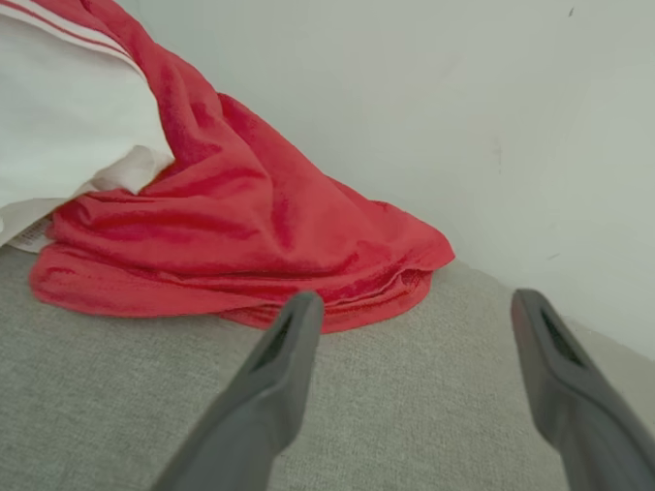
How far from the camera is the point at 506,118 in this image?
1.722 feet

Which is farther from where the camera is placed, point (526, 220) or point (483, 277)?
point (526, 220)

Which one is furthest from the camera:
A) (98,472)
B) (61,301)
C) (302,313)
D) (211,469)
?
(61,301)

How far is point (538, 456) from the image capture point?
257 millimetres

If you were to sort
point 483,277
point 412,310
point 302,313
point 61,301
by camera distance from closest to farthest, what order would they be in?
1. point 302,313
2. point 61,301
3. point 412,310
4. point 483,277

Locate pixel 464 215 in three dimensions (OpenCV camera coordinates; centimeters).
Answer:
(17.6, -3.9, 60.1)

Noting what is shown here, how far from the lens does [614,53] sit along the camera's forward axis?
1.533ft

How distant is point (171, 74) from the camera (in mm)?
306

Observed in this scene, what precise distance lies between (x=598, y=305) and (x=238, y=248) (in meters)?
0.598

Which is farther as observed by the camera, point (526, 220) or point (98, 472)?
point (526, 220)

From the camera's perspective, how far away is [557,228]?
0.590m

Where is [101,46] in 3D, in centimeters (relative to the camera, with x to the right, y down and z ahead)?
(-10.6, -9.4, 23.9)

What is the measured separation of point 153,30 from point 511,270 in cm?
52.5

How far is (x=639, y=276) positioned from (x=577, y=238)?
117 millimetres

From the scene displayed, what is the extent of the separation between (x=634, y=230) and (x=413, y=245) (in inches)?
16.45

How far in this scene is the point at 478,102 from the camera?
1.707 feet

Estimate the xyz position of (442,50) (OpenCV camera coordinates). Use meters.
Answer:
(0.122, -0.211, 0.497)

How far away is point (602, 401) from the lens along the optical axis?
0.068m

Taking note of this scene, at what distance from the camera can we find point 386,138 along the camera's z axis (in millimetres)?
561

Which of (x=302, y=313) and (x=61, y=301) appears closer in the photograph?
(x=302, y=313)

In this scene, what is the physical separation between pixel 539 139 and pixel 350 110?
0.738 feet

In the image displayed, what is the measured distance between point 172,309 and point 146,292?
0.013m

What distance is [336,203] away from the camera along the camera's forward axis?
31.9 cm
